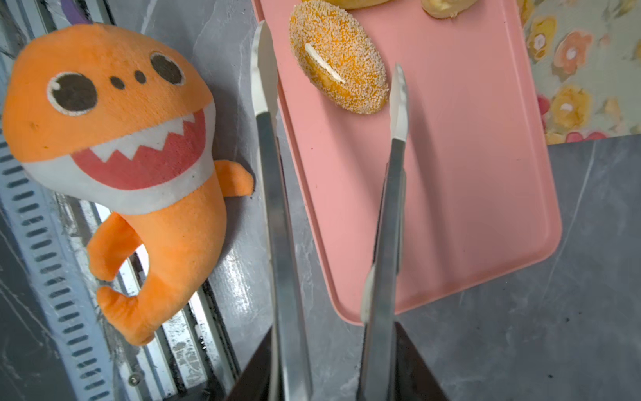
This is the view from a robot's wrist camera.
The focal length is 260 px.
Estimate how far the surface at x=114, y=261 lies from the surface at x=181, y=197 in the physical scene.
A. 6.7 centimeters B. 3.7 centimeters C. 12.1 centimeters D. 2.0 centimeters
A. 6.7 centimeters
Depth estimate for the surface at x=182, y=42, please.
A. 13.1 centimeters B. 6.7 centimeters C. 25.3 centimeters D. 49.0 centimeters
C. 25.3 centimeters
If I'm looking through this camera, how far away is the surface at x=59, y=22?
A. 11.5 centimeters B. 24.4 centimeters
B. 24.4 centimeters
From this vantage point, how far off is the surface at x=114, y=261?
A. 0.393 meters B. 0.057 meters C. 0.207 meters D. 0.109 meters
C. 0.207 meters
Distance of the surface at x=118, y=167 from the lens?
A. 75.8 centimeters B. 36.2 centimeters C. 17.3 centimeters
C. 17.3 centimeters
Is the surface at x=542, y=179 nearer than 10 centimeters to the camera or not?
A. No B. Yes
A. No
